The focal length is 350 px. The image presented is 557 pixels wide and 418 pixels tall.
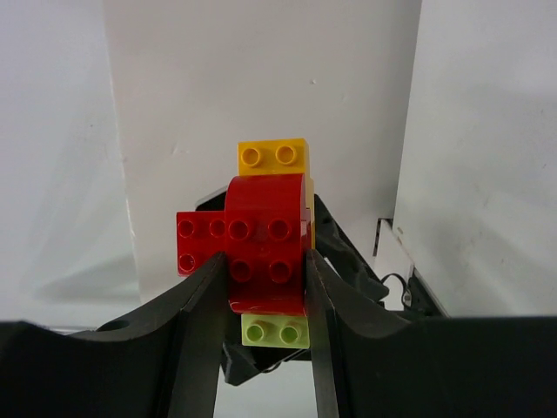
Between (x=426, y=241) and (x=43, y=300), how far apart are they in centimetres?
92.6

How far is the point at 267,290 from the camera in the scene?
0.450 feet

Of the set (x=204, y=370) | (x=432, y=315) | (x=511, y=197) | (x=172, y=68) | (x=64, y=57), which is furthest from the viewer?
(x=64, y=57)

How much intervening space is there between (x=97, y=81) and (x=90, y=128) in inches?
3.89

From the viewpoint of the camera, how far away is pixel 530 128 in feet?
0.957

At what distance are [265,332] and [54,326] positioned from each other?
99.3cm

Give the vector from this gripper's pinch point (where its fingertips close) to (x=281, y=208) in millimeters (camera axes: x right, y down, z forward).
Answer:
(6, -20, -12)

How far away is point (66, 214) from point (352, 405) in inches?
35.17

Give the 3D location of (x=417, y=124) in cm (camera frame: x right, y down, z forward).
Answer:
(22.1, -14.1, 55.1)

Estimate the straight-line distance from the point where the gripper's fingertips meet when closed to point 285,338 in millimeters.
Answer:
40

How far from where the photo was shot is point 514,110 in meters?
0.313

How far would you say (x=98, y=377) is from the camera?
4.7 centimetres

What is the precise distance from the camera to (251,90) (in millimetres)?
648

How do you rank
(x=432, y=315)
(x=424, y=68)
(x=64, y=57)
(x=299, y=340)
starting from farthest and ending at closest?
1. (x=64, y=57)
2. (x=424, y=68)
3. (x=432, y=315)
4. (x=299, y=340)

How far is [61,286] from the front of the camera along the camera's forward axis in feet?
2.831

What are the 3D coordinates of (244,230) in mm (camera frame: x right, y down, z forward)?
(-14, 8, 139)

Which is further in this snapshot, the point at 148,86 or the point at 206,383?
the point at 148,86

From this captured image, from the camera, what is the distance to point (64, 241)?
2.690 ft

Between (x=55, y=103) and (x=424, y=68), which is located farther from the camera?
(x=55, y=103)

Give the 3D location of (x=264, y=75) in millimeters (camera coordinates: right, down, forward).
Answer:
(-30, -254, 640)

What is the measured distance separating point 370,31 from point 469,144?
340mm

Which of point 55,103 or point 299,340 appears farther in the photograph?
point 55,103

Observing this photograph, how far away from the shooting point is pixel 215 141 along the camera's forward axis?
0.679m

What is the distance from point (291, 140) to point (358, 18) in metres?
0.563

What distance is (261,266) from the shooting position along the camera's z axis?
13.7 cm

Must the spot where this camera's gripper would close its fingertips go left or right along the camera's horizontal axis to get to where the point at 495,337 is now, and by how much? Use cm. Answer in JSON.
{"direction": "right", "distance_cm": 2.6}

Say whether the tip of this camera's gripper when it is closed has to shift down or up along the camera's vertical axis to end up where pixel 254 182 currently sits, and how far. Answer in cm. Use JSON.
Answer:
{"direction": "up", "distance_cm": 3.2}
